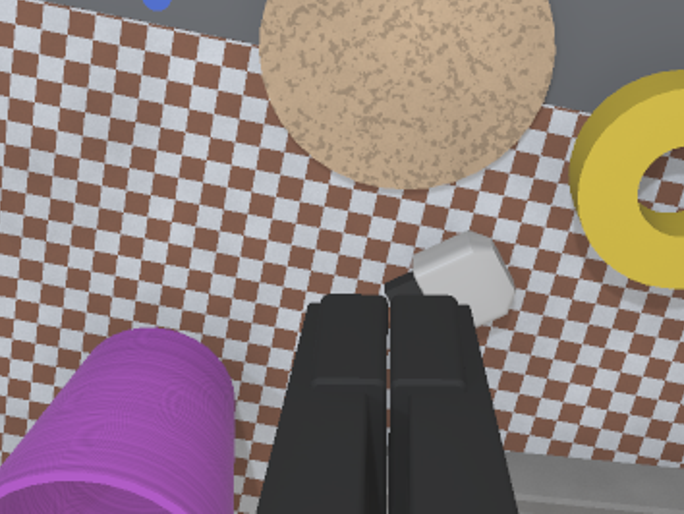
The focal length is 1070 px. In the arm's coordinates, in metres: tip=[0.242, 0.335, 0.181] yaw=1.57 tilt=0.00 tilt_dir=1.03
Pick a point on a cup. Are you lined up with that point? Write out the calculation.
Cup: at (128, 435)
Spot straight below the gripper: (390, 1)
Error right in the image ≈ -0.075 m
Error up in the image ≈ -0.113 m
Image right, in the arm's axes = (cos(yaw), sin(yaw)) = (cos(1.57), sin(1.57)) = (0.001, 1.000)
Image up, in the arm's axes = (-sin(yaw), cos(yaw)) = (-1.000, 0.001)
Move = error right × image right + error up × image up = -0.075 × (0.001, 1.000) + (-0.113) × (-1.000, 0.001) = (0.113, -0.075) m
Target = tip + move = (0.242, 0.335) + (0.113, -0.075) = (0.355, 0.260) m
Distance to move = √(0.113² + (-0.075)²) = 0.136 m
Lined up (within 0.02 m)? 0.136 ≥ 0.02, so no
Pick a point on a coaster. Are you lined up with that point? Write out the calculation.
Coaster: at (406, 45)
Spot straight below the gripper: (390, 1)
Error right in the image ≈ 0.006 m
Error up in the image ≈ -0.015 m
Image right, in the arm's axes = (cos(yaw), sin(yaw)) = (cos(1.57), sin(1.57)) = (0.001, 1.000)
Image up, in the arm's axes = (-sin(yaw), cos(yaw)) = (-1.000, 0.001)
Move = error right × image right + error up × image up = 0.006 × (0.001, 1.000) + (-0.015) × (-1.000, 0.001) = (0.015, 0.006) m
Target = tip + move = (0.242, 0.335) + (0.015, 0.006) = (0.257, 0.341) m
Distance to move = √(0.015² + 0.006²) = 0.016 m
Lined up (within 0.02 m)? 0.016 < 0.02, so yes
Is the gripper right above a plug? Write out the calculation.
Plug: at (460, 275)
Spot straight below the gripper: (390, 1)
Error right in the image ≈ 0.025 m
Error up in the image ≈ -0.091 m
Image right, in the arm's axes = (cos(yaw), sin(yaw)) = (cos(1.57), sin(1.57)) = (0.001, 1.000)
Image up, in the arm's axes = (-sin(yaw), cos(yaw)) = (-1.000, 0.001)
Move = error right × image right + error up × image up = 0.025 × (0.001, 1.000) + (-0.091) × (-1.000, 0.001) = (0.091, 0.025) m
Target = tip + move = (0.242, 0.335) + (0.091, 0.025) = (0.333, 0.360) m
Distance to move = √(0.091² + 0.025²) = 0.094 m
Lined up (within 0.02 m)? 0.094 ≥ 0.02, so no
